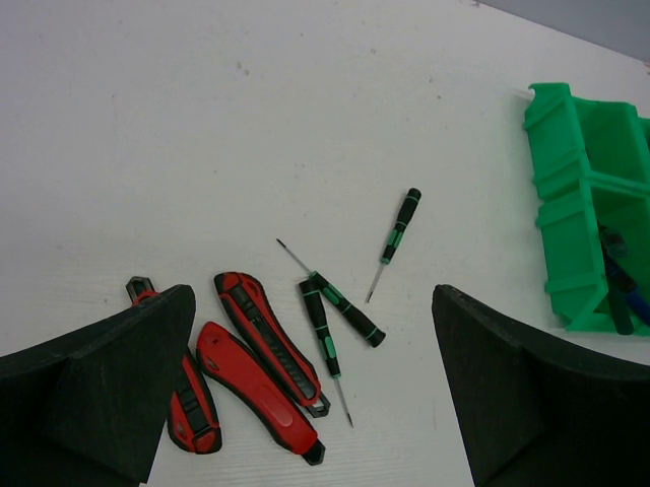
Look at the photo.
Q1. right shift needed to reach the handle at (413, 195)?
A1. Yes.

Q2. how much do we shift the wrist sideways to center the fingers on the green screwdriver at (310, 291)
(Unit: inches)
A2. Left: 0.4 inches.

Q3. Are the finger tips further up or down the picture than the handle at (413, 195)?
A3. Down.

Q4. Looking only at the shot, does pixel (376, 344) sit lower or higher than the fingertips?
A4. Lower.

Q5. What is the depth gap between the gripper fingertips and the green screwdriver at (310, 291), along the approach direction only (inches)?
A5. 5.1 inches.

